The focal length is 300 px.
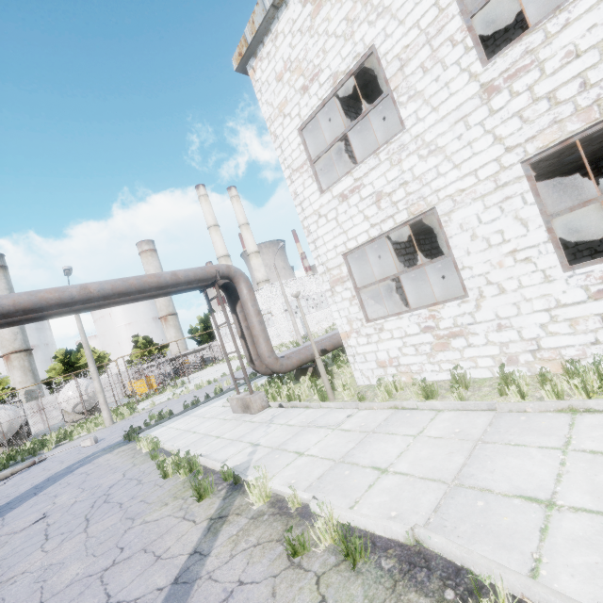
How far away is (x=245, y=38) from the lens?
9.31m

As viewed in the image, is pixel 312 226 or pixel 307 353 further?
pixel 307 353

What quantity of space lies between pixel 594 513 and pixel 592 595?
86cm

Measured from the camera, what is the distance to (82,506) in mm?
7219

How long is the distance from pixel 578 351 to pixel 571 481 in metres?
3.23

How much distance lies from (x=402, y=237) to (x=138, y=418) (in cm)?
1812

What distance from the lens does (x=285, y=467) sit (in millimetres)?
5652

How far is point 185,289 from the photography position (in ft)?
35.7

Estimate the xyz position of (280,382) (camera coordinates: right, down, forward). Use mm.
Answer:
(-943, 3624, 13406)

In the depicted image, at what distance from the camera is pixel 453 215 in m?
6.40

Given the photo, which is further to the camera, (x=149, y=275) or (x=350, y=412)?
(x=149, y=275)

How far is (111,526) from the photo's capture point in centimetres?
570

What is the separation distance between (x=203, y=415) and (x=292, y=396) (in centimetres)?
507

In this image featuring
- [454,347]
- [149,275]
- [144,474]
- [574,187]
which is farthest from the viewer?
[574,187]

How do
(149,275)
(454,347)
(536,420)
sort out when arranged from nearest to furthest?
1. (536,420)
2. (454,347)
3. (149,275)

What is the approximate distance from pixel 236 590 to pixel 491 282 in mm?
6459

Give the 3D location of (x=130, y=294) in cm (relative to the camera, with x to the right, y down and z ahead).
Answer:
(-502, -21, 884)

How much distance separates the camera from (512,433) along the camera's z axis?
170 inches

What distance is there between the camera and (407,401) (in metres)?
6.41

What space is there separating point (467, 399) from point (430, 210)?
13.3ft

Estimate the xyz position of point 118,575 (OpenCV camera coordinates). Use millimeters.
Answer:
(-2548, 3805, 4191)

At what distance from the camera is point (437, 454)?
14.4 ft
